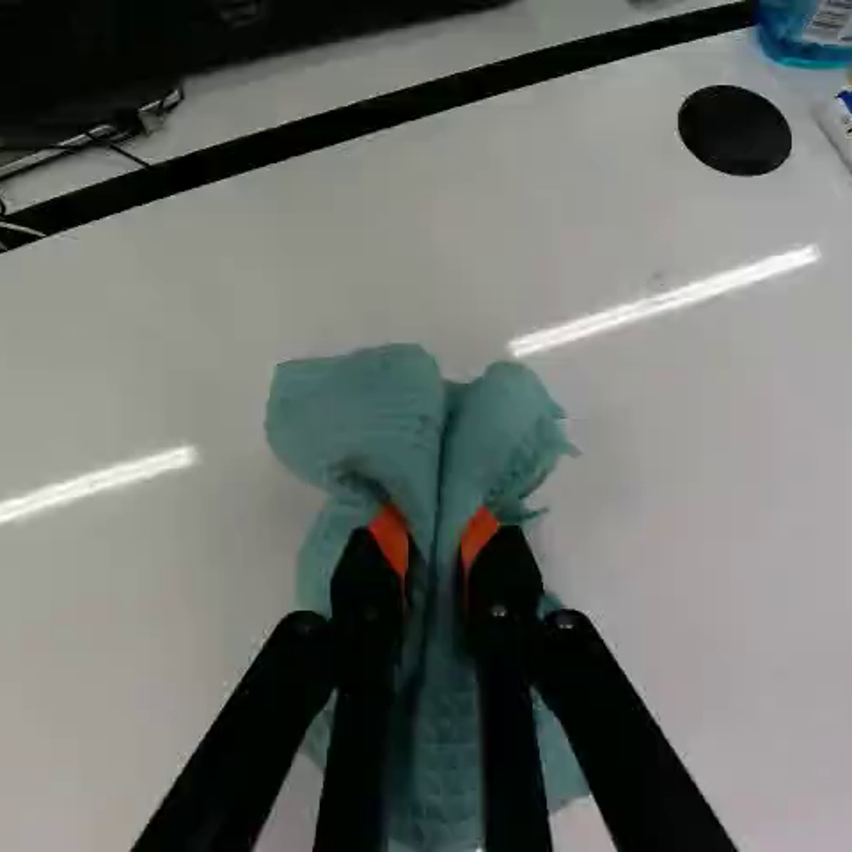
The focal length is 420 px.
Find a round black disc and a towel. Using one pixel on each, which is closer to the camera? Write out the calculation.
Round black disc: at (735, 130), depth ≈ 32.6 cm
Towel: at (359, 419), depth ≈ 14.3 cm
Compare the depths: 14.3 < 32.6
Closer: towel
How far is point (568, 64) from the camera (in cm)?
35.1
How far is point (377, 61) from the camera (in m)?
0.340
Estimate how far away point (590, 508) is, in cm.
26.6
